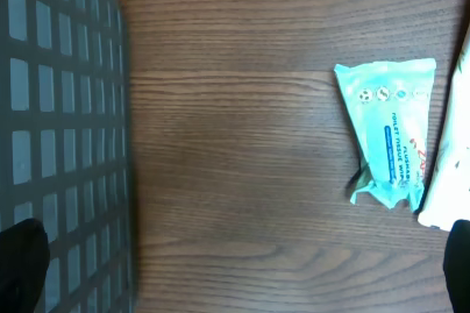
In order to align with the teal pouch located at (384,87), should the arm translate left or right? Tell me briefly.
Right, judging by the image.

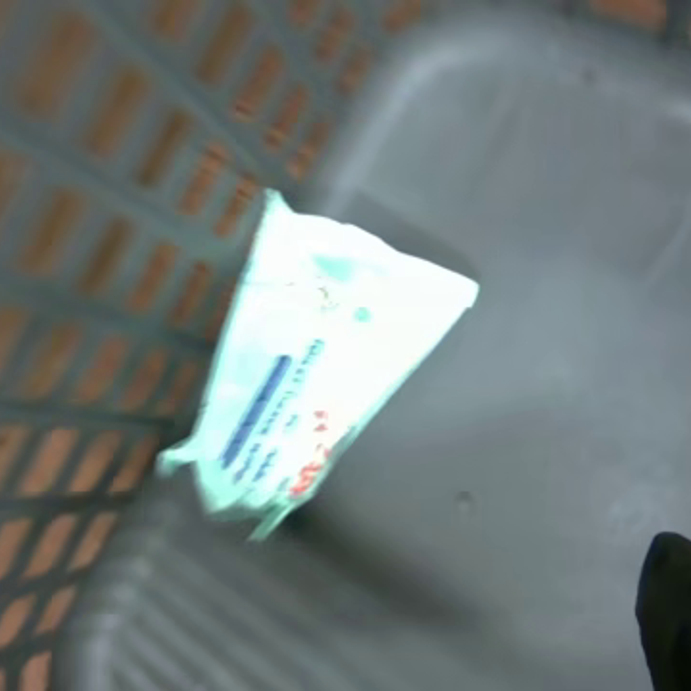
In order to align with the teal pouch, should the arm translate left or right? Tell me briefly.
Right, judging by the image.

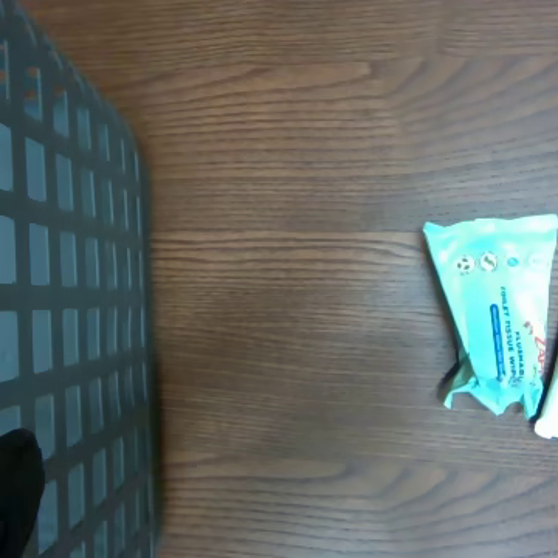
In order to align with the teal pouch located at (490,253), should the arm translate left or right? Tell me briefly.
Right, judging by the image.

